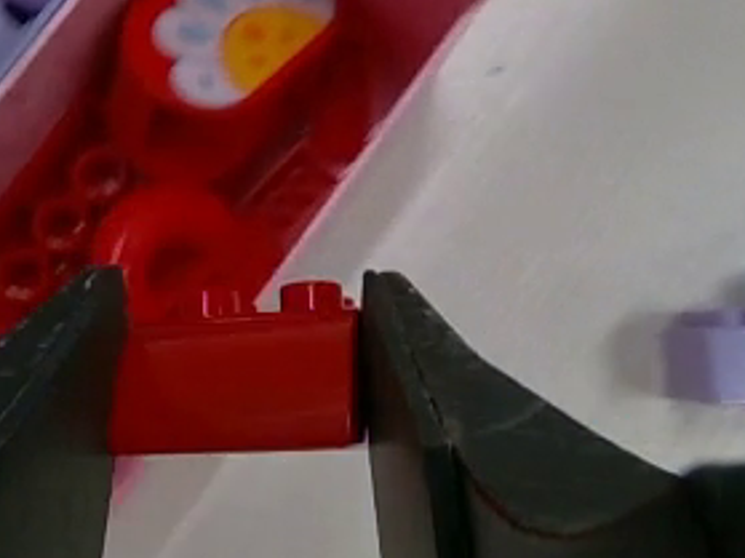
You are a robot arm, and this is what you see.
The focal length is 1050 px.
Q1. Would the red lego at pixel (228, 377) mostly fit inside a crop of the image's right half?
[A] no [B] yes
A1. A

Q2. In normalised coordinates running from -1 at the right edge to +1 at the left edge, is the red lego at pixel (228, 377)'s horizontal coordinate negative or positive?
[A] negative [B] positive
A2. B

